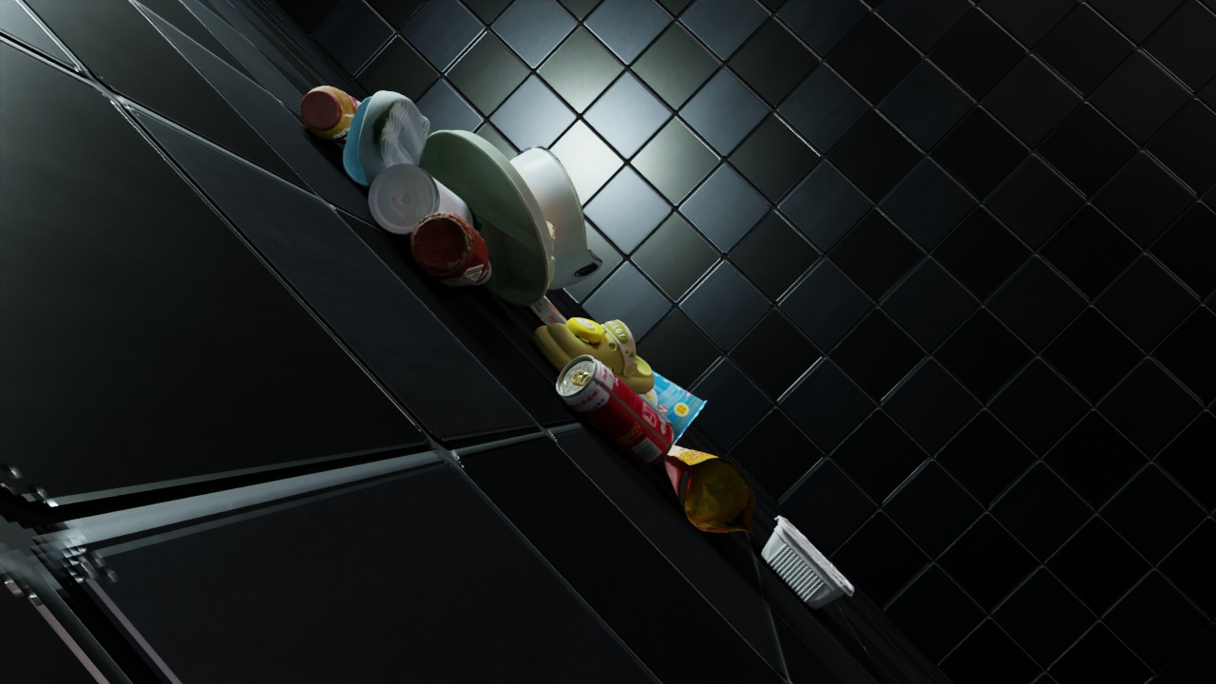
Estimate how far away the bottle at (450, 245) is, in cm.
85.3
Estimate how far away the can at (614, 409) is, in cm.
87.7
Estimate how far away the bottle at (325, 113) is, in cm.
99.1
